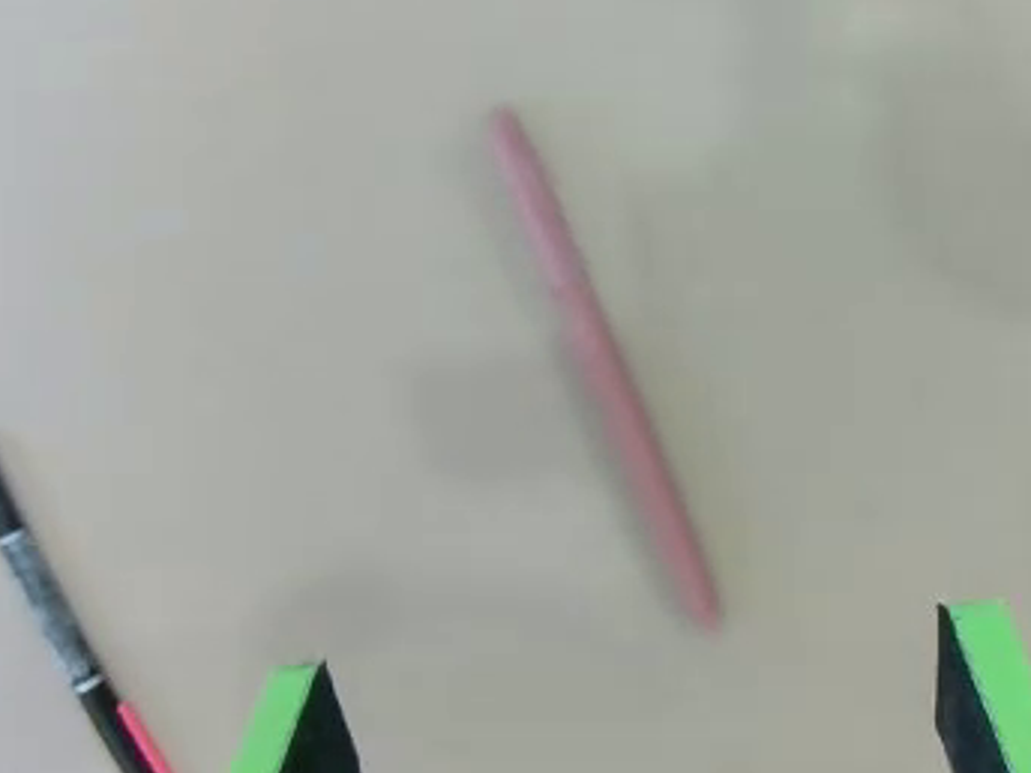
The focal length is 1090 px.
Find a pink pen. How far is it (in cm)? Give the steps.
Position in the image: (591, 337)
Edges: (494, 111), (712, 627)
Size in the image = sqrt((712 - 494)^2 + (627 - 111)^2) = 560 px
Real size ≈ 14.5 cm
Depth = focal length * real size / size in the image = 1090 * 14.5 / 560 = 28.2 cm
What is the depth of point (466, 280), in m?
0.276
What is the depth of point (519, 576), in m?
0.289
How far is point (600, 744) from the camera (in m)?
0.295
